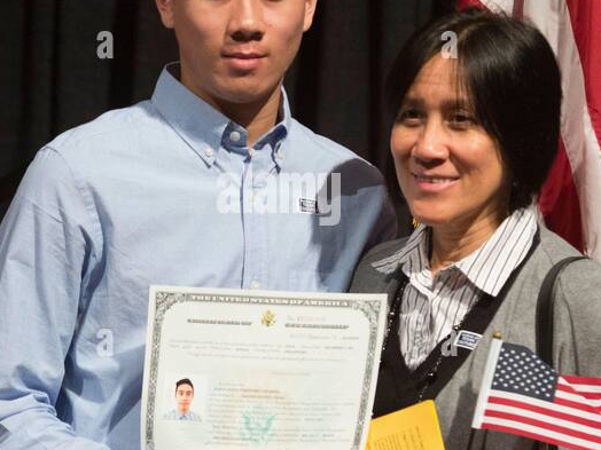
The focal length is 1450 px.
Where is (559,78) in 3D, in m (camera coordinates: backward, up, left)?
(-2.30, 0.23, -0.41)

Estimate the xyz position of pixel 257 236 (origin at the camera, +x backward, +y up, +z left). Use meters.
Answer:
(-2.39, -0.02, 0.07)

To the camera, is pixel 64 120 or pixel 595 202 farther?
pixel 64 120

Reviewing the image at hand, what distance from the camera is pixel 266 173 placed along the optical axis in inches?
96.2

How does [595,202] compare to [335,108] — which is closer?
[595,202]

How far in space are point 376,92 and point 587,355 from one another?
7.56ft

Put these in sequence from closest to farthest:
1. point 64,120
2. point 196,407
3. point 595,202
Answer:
point 196,407 → point 595,202 → point 64,120

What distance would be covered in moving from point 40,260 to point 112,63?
2037 mm

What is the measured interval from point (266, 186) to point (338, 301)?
1.28 feet

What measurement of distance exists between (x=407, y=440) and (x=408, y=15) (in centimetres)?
246

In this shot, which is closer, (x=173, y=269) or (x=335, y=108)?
(x=173, y=269)

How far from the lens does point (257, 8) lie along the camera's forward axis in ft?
7.86

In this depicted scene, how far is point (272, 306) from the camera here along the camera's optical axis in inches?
82.2

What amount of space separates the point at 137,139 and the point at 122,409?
1.47 ft

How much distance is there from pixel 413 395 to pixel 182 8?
2.53 feet

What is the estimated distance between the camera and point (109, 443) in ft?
7.67

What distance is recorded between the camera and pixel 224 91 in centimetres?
242

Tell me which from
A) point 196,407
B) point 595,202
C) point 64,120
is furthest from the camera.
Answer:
point 64,120

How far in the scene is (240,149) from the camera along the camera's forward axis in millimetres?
2448

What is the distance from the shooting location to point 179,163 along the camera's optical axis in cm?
242

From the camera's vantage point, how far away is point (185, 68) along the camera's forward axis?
2481 mm

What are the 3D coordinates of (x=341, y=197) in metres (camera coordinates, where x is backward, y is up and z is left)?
(-2.50, 0.05, -0.07)

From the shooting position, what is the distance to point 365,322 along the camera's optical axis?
6.91ft
